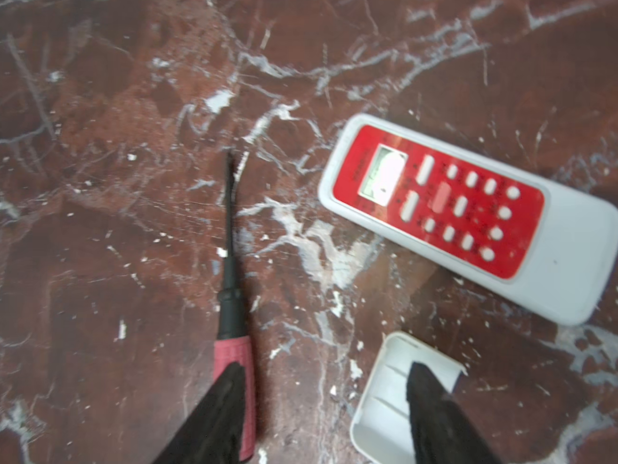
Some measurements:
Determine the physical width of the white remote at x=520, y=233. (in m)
0.053m
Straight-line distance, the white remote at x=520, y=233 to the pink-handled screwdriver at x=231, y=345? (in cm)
15.2cm
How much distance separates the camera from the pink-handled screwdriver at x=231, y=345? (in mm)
170mm
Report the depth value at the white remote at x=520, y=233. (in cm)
14.4cm
